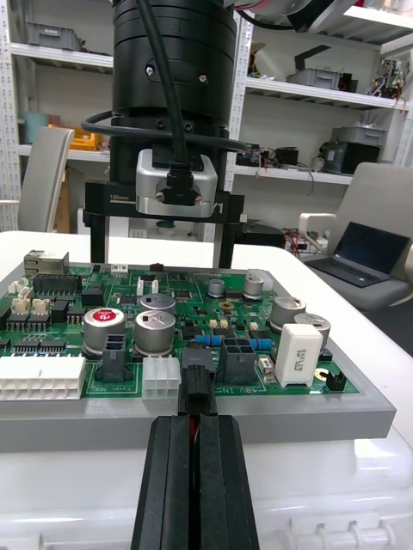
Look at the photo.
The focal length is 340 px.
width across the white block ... 17 millimetres
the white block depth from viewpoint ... 137 millimetres
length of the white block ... 26 millimetres
